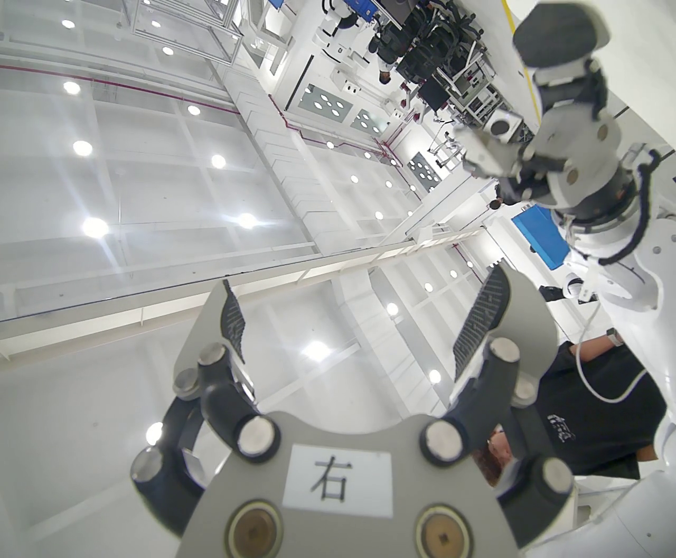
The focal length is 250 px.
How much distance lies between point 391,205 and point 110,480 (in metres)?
6.711

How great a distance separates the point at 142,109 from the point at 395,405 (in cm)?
593.4

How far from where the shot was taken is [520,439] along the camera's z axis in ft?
0.249

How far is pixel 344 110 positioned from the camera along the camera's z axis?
256.92 inches

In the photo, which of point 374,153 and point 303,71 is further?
point 374,153

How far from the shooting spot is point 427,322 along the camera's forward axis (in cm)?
501.2

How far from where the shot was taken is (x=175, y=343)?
271.5 centimetres

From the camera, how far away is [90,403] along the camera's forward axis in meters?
2.093

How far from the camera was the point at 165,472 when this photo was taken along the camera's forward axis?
0.068 m

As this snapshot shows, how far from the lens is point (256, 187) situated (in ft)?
14.318

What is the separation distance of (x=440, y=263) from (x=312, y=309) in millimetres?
4007

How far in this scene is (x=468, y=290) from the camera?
21.353ft

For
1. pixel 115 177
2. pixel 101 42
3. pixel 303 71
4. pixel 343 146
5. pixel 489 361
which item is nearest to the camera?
pixel 489 361

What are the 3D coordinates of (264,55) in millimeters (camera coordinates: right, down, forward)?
(-1676, -4816, 5544)

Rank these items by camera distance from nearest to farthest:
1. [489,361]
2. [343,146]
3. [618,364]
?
1. [489,361]
2. [618,364]
3. [343,146]

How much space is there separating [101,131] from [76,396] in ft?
11.046

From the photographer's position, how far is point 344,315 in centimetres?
406.3

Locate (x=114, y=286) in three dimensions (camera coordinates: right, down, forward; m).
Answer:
(-2.290, 0.182, 2.496)

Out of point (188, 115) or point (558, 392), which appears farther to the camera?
point (188, 115)

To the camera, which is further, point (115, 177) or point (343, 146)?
point (343, 146)

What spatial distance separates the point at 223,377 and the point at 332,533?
55 mm

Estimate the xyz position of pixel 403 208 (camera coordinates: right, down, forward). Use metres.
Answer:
(1.766, -1.633, 6.965)

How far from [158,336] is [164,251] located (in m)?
0.999
